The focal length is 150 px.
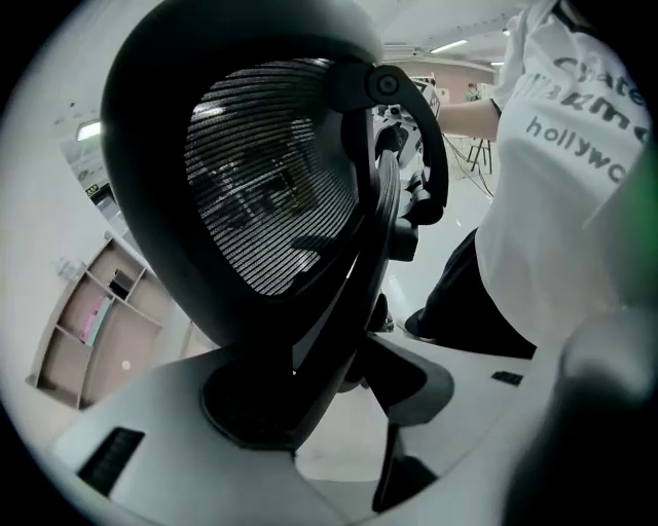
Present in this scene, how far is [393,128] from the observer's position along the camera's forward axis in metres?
0.253

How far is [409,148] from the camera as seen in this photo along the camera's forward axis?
23.8cm

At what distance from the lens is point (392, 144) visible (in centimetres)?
28.5
